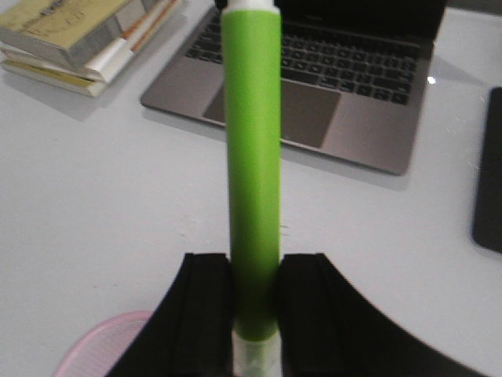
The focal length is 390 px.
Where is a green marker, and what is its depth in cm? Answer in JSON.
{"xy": [249, 21], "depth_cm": 8.9}
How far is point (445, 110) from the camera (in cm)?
42.8
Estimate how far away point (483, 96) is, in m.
0.438
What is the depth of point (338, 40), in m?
0.498
